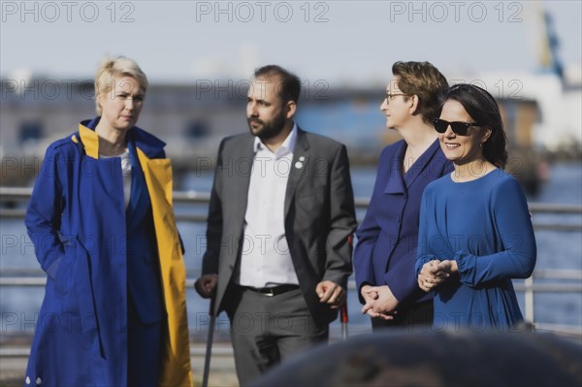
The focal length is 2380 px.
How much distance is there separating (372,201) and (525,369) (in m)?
5.62

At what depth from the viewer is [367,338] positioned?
12.4 ft

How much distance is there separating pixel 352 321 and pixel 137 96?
24774mm

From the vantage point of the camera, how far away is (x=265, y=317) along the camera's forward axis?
9633mm

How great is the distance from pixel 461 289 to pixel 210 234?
8.26 ft

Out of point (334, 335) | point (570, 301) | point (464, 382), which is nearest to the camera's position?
point (464, 382)

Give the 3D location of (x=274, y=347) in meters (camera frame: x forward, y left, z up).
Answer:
(9.89, 0.07, -0.64)

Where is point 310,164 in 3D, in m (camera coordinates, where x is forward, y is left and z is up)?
(9.81, -0.08, 0.12)

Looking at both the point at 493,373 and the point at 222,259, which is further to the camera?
the point at 222,259

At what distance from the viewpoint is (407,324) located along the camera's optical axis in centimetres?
887

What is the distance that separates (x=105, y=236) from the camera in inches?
358

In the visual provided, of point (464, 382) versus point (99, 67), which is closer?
point (464, 382)

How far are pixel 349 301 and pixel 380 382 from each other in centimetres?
2525

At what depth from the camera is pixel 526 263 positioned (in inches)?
294

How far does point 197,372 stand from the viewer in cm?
1352

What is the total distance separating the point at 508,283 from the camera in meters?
7.71

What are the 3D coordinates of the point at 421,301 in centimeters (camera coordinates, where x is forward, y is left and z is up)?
(880, -48, -40)

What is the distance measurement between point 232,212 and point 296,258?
38 cm

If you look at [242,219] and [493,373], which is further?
[242,219]

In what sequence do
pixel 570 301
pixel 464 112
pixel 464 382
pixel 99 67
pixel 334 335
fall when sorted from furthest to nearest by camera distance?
pixel 570 301
pixel 334 335
pixel 99 67
pixel 464 112
pixel 464 382

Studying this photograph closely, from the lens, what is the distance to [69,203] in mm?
9180

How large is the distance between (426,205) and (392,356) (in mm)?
4283

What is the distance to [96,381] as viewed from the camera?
9086mm
